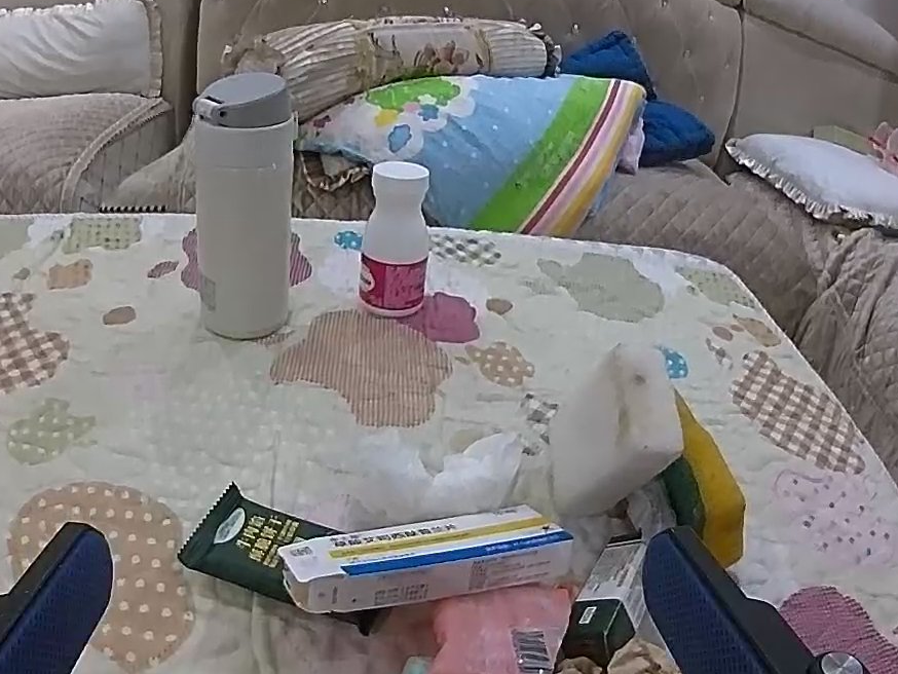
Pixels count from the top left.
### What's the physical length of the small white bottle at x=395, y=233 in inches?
4.4 in.

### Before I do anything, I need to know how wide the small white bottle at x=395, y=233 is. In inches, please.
I'd say 1.9 in.

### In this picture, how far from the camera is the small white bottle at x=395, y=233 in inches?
It's 17.3 in away.

